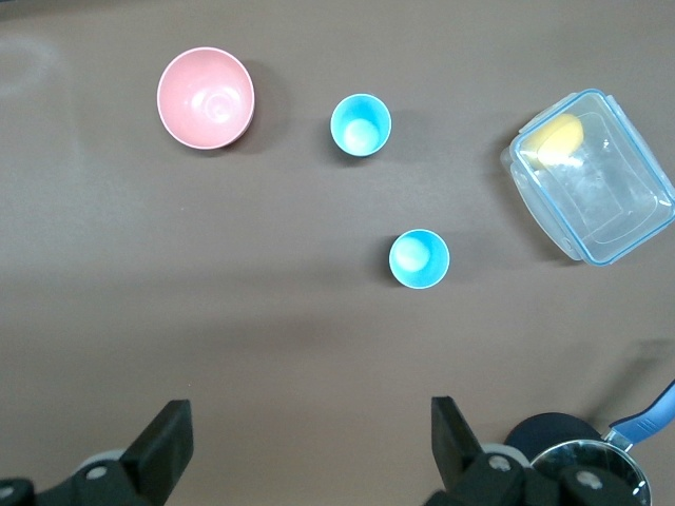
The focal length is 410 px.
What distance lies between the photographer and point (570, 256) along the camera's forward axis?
55.8 cm

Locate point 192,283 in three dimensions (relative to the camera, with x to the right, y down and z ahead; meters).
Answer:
(-0.226, 0.044, 0.624)

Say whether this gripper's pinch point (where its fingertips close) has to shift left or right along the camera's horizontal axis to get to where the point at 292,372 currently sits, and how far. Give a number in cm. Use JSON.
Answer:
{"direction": "left", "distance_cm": 6.2}

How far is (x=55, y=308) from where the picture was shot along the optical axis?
2.094 ft

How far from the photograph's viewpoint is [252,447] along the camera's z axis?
25.27 inches

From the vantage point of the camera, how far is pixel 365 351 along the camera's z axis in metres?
0.620

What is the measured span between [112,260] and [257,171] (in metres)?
0.267

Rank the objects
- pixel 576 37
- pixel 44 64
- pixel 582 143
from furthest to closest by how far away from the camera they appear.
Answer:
pixel 44 64 > pixel 576 37 > pixel 582 143

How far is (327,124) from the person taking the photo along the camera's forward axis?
23.42 inches

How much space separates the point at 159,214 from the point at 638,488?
767 mm

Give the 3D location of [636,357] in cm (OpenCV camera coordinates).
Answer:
(43.9, 15.3, 59.9)

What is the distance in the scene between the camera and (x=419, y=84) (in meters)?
0.583

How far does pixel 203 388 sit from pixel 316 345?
0.194m

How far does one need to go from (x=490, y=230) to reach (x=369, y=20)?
0.349 m

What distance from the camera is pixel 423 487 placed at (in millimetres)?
633

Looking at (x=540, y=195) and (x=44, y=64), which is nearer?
(x=540, y=195)

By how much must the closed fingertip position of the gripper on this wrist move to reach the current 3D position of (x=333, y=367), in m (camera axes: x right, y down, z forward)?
(0.001, 0.113, 0.460)

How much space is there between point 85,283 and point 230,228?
247 millimetres

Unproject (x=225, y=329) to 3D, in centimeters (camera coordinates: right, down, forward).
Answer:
(-17.7, 11.5, 62.8)

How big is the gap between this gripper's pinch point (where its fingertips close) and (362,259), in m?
0.450

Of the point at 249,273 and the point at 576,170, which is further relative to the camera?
the point at 249,273

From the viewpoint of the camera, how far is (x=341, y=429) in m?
0.632

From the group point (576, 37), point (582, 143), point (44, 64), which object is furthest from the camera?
point (44, 64)

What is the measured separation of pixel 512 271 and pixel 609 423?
276mm

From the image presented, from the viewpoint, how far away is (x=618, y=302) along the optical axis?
0.593 meters

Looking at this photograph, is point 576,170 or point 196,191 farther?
point 196,191

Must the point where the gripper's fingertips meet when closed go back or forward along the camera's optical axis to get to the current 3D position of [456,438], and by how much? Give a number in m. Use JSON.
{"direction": "back", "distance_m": 0.045}
